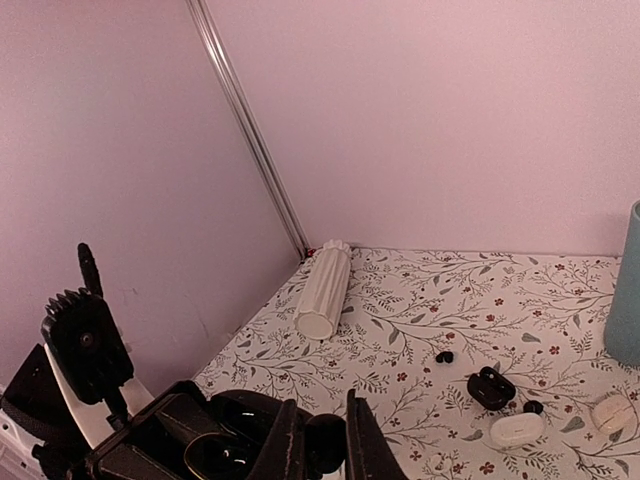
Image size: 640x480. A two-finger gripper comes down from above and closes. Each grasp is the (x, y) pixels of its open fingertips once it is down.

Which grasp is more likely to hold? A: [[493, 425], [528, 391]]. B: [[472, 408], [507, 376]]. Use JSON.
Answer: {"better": "B", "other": "slips"}

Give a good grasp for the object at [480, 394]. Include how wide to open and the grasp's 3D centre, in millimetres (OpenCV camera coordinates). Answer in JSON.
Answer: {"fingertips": [[465, 406], [510, 374]], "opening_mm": 79, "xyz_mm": [225, 205, 390]}

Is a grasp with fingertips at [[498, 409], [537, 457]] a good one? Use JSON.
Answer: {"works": false, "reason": "blocked"}

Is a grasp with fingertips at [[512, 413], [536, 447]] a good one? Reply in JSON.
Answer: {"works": true}

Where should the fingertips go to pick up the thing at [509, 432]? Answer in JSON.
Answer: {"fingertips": [[485, 422], [551, 433]]}

